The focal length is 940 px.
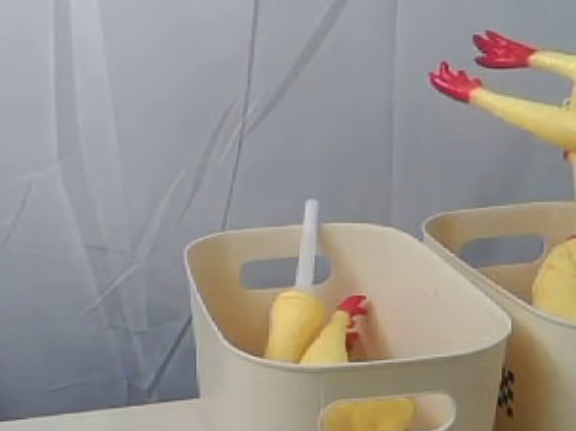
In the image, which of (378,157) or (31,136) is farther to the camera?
(378,157)

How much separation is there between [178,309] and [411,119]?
0.936 feet

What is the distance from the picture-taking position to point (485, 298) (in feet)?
2.008

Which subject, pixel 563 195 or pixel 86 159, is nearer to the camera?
pixel 86 159

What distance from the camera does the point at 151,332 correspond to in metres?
0.915

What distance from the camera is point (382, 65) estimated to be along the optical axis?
88.4 cm

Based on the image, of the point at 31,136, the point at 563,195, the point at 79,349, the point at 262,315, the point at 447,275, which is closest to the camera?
the point at 447,275

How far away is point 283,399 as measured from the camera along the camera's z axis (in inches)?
20.82

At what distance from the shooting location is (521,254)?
2.746 ft

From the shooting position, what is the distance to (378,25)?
87.1 centimetres

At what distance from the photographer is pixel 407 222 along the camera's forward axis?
0.946 meters

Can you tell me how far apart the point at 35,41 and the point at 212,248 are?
0.246 meters

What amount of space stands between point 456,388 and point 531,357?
0.290ft

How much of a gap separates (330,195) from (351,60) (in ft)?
0.419

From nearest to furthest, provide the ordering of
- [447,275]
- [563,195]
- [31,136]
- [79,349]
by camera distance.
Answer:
[447,275] → [31,136] → [79,349] → [563,195]

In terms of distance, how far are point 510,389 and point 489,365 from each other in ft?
0.318

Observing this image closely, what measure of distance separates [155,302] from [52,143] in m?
0.186

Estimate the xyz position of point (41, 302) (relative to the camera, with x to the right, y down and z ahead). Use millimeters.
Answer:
(-239, 84, 888)

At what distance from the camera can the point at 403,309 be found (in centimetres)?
73.5

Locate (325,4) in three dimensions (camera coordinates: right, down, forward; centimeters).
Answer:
(3.1, -18.5, 84.9)

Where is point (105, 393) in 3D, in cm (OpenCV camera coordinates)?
(-18.4, 18.2, 93.4)

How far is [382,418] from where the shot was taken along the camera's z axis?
24.79 inches

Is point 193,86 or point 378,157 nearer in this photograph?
point 193,86
